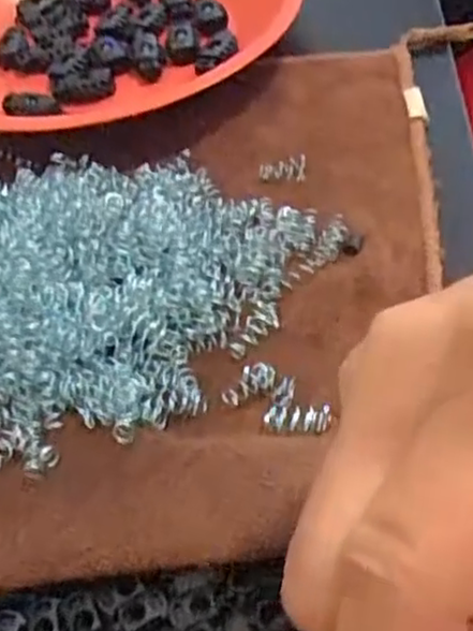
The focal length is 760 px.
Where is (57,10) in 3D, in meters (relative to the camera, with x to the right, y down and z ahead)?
(-0.093, -0.159, 0.410)

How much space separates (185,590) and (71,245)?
0.430ft

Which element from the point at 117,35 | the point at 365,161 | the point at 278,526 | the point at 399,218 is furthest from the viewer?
the point at 117,35

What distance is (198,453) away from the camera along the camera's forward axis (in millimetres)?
232

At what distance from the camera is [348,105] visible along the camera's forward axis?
335 millimetres

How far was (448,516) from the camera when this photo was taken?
10.9 cm

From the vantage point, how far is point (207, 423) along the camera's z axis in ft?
0.79

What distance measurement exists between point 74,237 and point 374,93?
0.486 feet

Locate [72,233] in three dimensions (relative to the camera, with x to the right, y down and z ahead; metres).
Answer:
(-0.059, -0.030, 0.282)

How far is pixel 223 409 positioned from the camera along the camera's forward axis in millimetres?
245

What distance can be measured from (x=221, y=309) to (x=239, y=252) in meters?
0.03

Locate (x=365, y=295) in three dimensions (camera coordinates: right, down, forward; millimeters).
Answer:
(44, -7, 259)

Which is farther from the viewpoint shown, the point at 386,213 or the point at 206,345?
the point at 386,213

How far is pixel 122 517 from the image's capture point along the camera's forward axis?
218 millimetres

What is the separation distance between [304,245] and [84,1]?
22.2 centimetres

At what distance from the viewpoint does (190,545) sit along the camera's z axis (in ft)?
0.68

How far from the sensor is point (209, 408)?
0.25 m

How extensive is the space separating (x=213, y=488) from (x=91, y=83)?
0.719ft

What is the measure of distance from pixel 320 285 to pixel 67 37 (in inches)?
8.29

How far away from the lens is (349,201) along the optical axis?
0.966 ft

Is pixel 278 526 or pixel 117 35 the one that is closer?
pixel 278 526

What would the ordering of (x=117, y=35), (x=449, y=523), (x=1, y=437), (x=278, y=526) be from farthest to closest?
(x=117, y=35) > (x=1, y=437) > (x=278, y=526) > (x=449, y=523)

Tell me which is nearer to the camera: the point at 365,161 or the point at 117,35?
the point at 365,161
